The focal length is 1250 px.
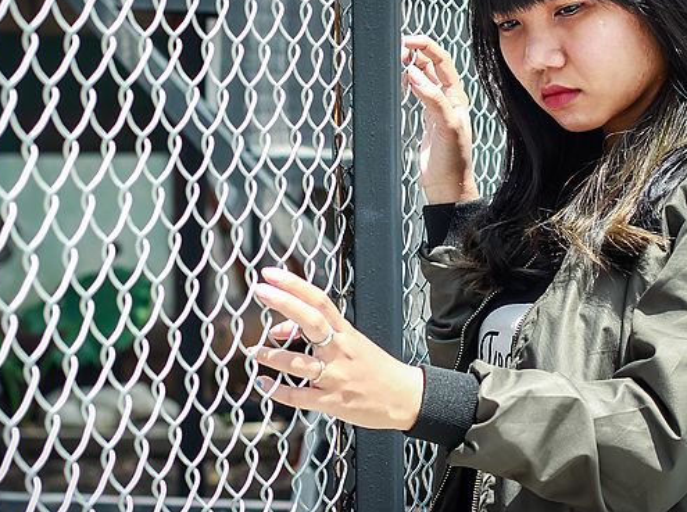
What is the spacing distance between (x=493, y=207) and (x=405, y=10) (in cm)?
38

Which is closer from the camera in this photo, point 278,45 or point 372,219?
point 372,219

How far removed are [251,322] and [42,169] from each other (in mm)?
4038

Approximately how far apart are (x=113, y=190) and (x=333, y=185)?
22.3ft

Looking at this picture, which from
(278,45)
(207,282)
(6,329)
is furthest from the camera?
(207,282)

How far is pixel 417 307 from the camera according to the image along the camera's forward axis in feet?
7.55

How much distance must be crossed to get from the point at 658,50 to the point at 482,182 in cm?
92

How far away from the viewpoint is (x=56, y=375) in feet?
21.0

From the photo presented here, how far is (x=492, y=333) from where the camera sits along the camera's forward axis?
6.27ft

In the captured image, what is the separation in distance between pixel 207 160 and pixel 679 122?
0.64 m

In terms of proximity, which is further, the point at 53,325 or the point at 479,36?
the point at 479,36

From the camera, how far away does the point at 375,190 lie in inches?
71.2

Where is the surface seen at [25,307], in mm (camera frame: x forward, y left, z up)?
(7383, 1890, -305)

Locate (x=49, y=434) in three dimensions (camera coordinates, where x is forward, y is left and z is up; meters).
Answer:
(1.47, 0.35, -0.21)

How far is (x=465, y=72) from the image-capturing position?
8.56 ft

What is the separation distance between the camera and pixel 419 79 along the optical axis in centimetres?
206

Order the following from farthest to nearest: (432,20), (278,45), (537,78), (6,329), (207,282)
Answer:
1. (207,282)
2. (278,45)
3. (432,20)
4. (537,78)
5. (6,329)

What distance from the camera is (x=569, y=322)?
1609 millimetres

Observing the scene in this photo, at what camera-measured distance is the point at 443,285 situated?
208cm

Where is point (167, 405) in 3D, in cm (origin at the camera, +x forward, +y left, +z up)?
(581, 82, -70)

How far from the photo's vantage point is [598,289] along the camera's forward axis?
162cm

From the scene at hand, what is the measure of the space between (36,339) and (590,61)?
6.38m

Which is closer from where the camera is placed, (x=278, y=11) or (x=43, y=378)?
(x=278, y=11)
